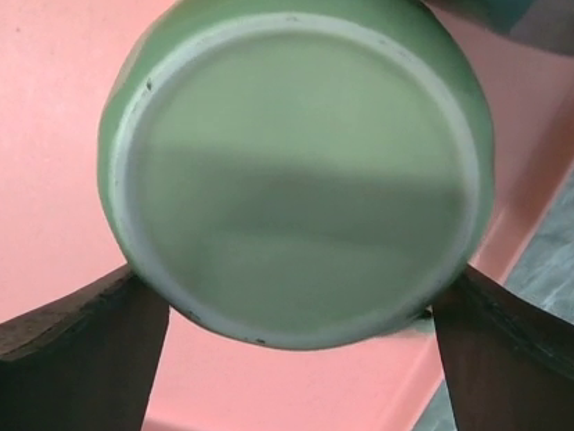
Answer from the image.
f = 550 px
Can I get the width of the green mug? Measure in centimeters. About 7.7 cm.
